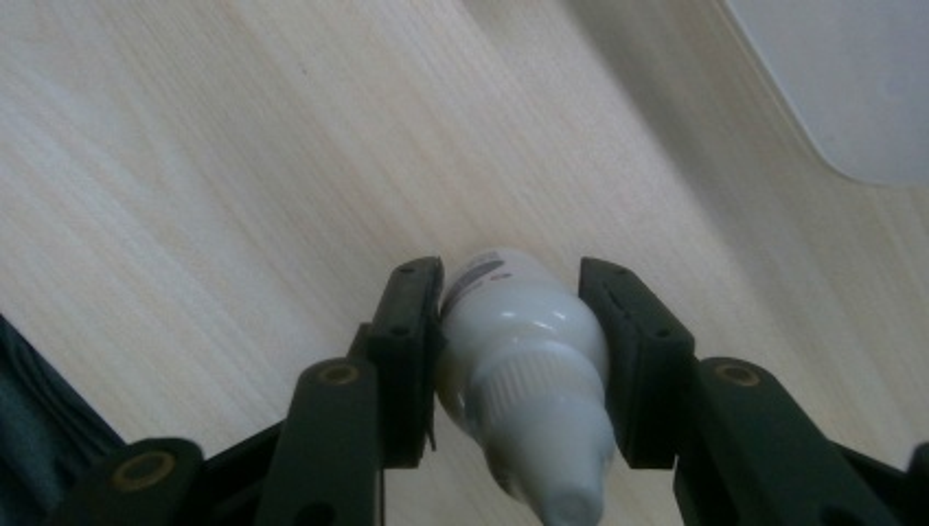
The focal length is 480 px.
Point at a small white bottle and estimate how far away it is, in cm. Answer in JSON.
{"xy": [524, 362], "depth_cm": 7.2}
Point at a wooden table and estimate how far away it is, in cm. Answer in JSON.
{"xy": [218, 165], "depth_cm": 13.0}
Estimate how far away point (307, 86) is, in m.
0.127
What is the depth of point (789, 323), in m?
0.146
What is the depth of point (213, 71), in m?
0.125
